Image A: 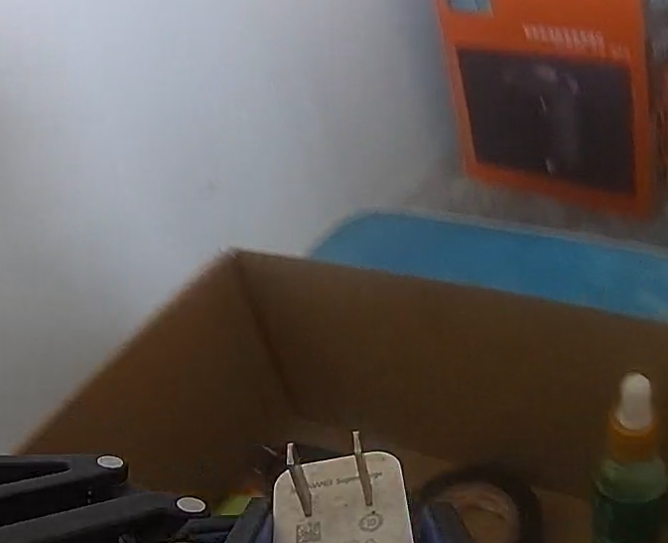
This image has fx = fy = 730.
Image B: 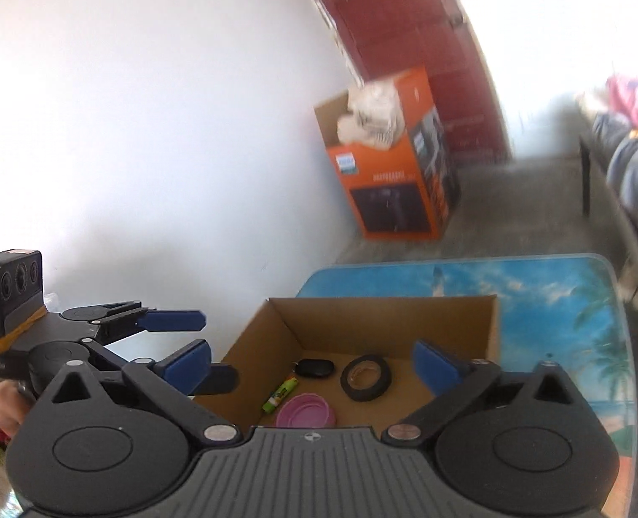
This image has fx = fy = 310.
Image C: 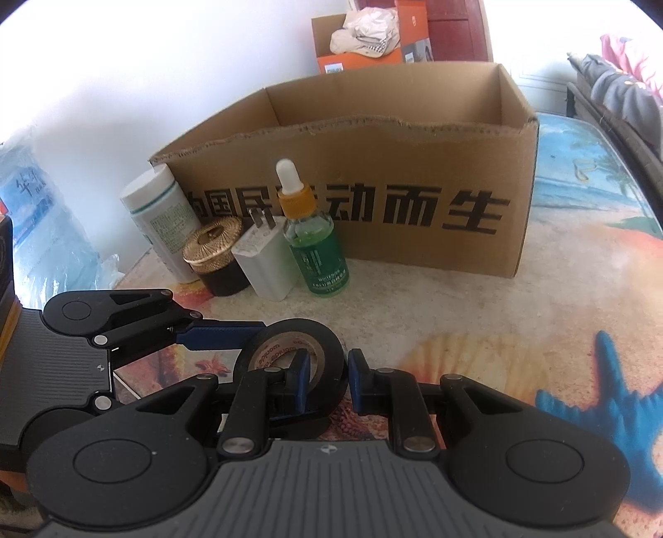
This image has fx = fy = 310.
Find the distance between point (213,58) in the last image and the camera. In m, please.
0.806 m
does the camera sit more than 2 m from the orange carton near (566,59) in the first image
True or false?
false
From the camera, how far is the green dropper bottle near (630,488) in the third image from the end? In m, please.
0.251 m
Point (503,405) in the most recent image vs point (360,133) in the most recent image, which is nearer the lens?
point (503,405) in the most recent image
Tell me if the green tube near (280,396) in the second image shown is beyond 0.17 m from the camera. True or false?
true
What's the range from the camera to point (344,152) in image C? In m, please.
0.163 m
